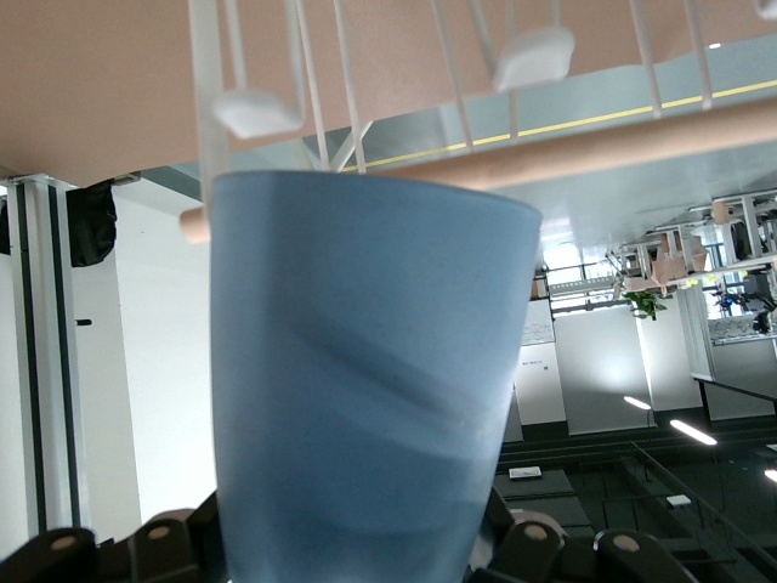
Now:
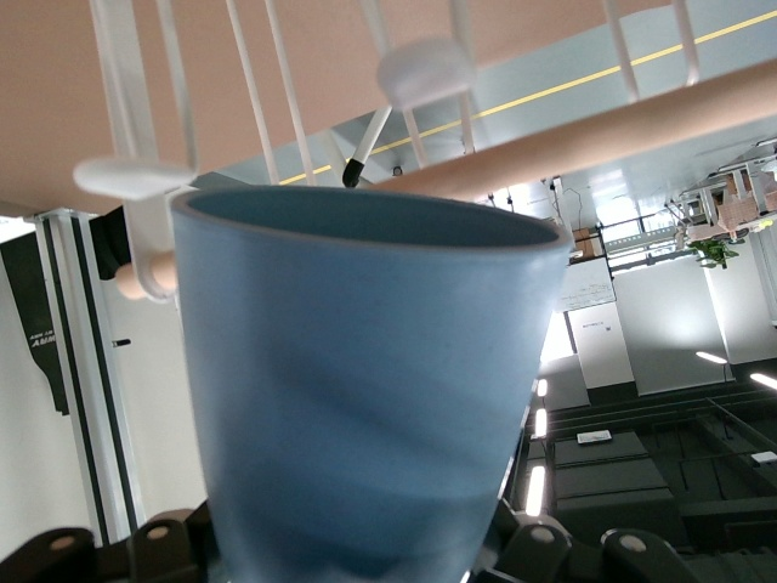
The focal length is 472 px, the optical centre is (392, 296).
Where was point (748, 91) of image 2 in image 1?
[760, 116]
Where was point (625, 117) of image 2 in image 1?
[664, 125]
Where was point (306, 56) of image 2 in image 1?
[331, 57]
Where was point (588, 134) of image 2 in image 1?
[633, 135]
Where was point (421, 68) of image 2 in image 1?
[537, 52]
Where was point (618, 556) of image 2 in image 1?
on the gripper
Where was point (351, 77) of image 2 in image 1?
[366, 84]
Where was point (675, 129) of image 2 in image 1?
[701, 140]
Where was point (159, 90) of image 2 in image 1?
[183, 67]
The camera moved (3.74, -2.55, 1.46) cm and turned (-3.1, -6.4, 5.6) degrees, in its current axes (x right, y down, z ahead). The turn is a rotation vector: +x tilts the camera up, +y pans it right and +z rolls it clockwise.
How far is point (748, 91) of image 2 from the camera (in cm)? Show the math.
Match in image 1: (760, 116)
Lens distortion: small
Without the rotation = (760, 116) rotated by (3.1, 6.4, -5.6) degrees = (841, 23)
Disparity in x = 841 − 748 = 93 px
Pixels from centre = 841 − 392 = 449 px
Depth = (focal length × move right − pixels from centre × move ahead) / disparity = (472 × 3.74 − 449 × 1.46) / 93 = (1765.28 − 655.54) / 93 = 1109.74 / 93 = 11.9 cm
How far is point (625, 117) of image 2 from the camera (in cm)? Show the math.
Match in image 1: (664, 125)
Lens distortion: small
Without the rotation = (664, 125) rotated by (3.1, 6.4, -5.6) degrees = (725, 50)
Disparity in x = 725 − 625 = 100 px
Pixels from centre = 725 − 392 = 333 px
Depth = (focal length × move right − pixels from centre × move ahead) / disparity = (472 × 3.74 − 333 × 1.46) / 100 = (1765.28 − 486.18) / 100 = 1279.1 / 100 = 12.8 cm
